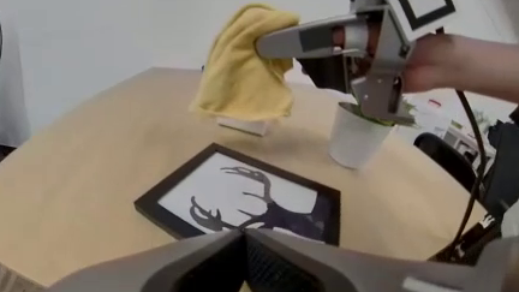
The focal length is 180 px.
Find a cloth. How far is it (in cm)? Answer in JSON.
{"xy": [240, 67], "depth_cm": 18.3}
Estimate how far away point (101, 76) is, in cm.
90.7
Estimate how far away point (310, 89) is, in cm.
86.2
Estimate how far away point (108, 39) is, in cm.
80.3
